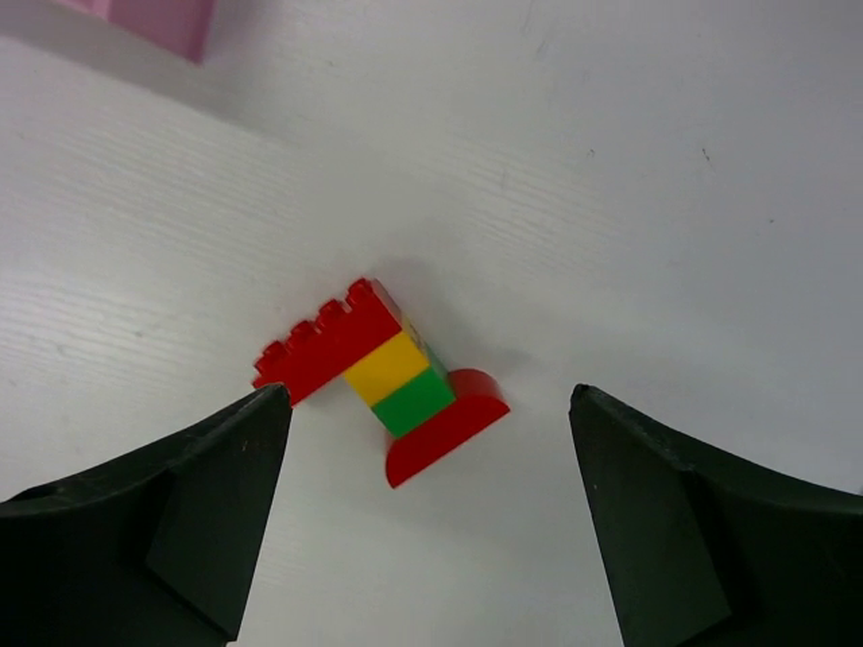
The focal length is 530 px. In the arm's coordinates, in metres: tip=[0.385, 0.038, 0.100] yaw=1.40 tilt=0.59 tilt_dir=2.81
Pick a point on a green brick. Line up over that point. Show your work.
Green brick: pixel (426, 394)
Spot straight below the gripper: (409, 318)
Error right in the image ~ 0.005 m
Error up in the image ~ -0.030 m
Image right, in the arm's axes = (cos(yaw), sin(yaw)) = (cos(1.40), sin(1.40)) = (0.170, 0.985)
Image up, in the arm's axes = (-sin(yaw), cos(yaw)) = (-0.985, 0.170)
Move = error right * image right + error up * image up = 0.005 * (0.170, 0.985) + (-0.030) * (-0.985, 0.170) = (0.030, 0.000) m
New position = tip + move = (0.385, 0.038) + (0.030, 0.000) = (0.415, 0.038) m
Distance to move = sqrt(0.030**2 + 0.000**2) = 0.030 m
Lined up to begin with (within 0.02 m)? 0.030 >= 0.02, so no
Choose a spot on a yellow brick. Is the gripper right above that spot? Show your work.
Yellow brick: pixel (397, 360)
Spot straight below the gripper: (409, 318)
Error right in the image ~ -0.007 m
Error up in the image ~ -0.014 m
Image right, in the arm's axes = (cos(yaw), sin(yaw)) = (cos(1.40), sin(1.40)) = (0.170, 0.985)
Image up, in the arm's axes = (-sin(yaw), cos(yaw)) = (-0.985, 0.170)
Move = error right * image right + error up * image up = -0.007 * (0.170, 0.985) + (-0.014) * (-0.985, 0.170) = (0.013, -0.009) m
New position = tip + move = (0.385, 0.038) + (0.013, -0.009) = (0.398, 0.029) m
Distance to move = sqrt(0.013**2 + (-0.009)**2) = 0.016 m
Lined up (within 0.02 m)? 0.016 < 0.02, so yes
